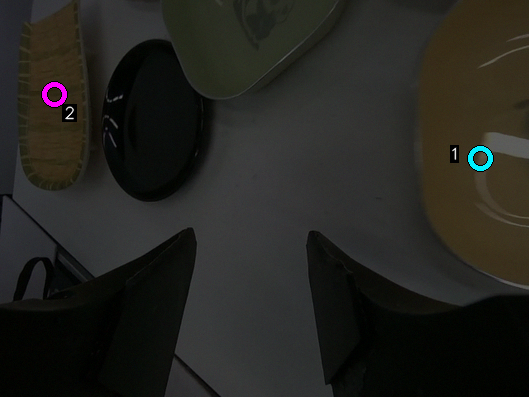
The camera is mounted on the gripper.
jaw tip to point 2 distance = 0.402 metres
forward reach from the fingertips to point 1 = 0.050 metres
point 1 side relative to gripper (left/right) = right
